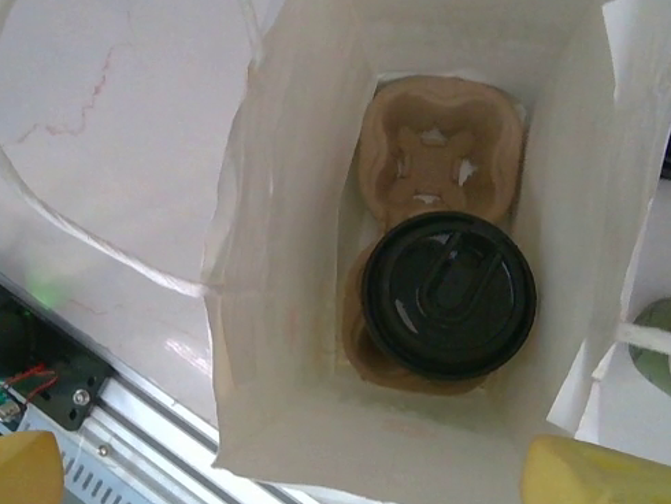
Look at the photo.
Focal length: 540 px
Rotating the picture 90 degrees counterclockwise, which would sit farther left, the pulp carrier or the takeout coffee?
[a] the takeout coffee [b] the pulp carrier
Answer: b
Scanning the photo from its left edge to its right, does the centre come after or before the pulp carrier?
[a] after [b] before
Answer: b
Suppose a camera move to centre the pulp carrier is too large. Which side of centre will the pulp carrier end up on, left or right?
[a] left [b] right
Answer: a
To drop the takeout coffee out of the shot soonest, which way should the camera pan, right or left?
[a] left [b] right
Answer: a
